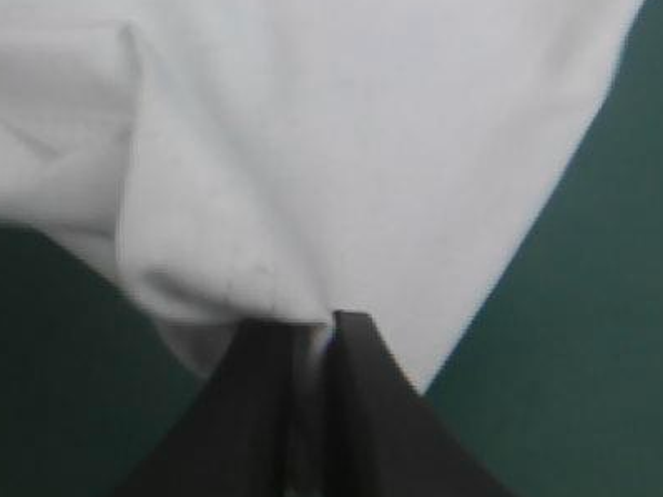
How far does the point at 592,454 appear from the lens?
26.3 centimetres

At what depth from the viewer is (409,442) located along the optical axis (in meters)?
0.087

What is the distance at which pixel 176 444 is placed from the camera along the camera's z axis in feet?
0.280

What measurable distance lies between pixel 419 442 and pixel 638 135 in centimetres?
20.4

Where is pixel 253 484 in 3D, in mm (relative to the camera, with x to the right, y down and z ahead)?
(-7, 22, 81)

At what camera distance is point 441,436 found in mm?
90

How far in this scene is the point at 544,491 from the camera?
264 millimetres

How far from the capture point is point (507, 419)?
264 mm

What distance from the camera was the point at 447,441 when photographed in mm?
87

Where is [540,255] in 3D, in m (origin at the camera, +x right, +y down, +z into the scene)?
(0.066, 0.002, 0.263)

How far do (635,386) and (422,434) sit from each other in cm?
19.4

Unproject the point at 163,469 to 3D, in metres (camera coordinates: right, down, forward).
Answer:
(-0.016, 0.021, 0.081)

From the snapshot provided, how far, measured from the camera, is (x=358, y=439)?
8.8cm

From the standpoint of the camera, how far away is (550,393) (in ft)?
0.865

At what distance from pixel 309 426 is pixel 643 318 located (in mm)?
171

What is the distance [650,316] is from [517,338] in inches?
1.61
